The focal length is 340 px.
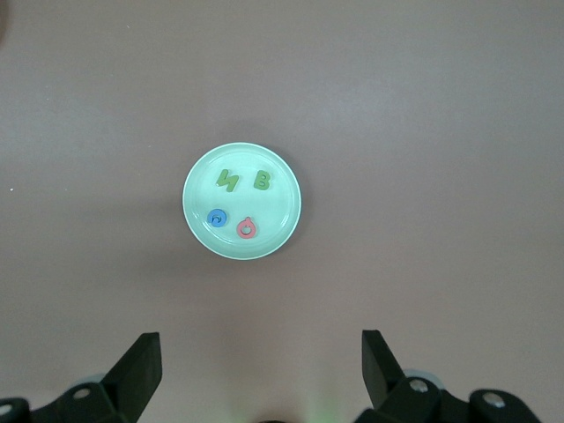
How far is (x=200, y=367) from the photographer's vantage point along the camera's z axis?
0.659 meters

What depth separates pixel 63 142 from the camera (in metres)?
0.586

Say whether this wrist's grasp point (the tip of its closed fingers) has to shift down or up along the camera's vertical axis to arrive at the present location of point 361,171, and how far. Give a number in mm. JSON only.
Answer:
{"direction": "up", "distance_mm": 130}

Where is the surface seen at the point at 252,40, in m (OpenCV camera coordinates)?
(-0.051, -0.278, 0.545)

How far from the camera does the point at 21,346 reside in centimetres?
66.4

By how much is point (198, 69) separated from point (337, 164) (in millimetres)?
278

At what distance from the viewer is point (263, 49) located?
547mm

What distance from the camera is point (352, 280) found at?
2.018 ft

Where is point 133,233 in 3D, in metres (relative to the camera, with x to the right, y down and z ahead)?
(-0.271, 0.038, 0.612)

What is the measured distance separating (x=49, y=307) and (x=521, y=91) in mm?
918

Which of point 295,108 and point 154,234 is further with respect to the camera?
point 154,234

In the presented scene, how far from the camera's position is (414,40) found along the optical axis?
53.7cm

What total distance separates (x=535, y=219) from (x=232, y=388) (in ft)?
2.085

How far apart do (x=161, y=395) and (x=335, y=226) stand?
1.582ft

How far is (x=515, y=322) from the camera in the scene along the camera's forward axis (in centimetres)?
62.0

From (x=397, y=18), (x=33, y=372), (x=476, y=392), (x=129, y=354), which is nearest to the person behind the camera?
(x=476, y=392)

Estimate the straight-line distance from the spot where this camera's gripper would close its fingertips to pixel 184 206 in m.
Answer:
0.439

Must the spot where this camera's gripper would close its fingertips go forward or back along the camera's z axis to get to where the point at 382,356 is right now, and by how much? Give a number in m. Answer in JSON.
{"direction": "back", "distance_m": 0.041}

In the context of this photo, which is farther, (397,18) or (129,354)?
(397,18)

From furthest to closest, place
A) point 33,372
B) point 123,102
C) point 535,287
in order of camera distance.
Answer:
point 33,372 > point 535,287 > point 123,102

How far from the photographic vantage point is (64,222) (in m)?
0.612

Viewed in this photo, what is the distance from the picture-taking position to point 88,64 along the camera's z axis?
1.838ft

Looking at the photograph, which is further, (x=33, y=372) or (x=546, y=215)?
(x=33, y=372)

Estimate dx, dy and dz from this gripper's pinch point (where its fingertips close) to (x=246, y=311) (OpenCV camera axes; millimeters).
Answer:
(-59, 123, 469)

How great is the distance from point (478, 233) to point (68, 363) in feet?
2.664

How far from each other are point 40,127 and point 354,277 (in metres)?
0.607

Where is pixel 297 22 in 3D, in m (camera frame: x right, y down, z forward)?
(0.021, -0.302, 0.538)
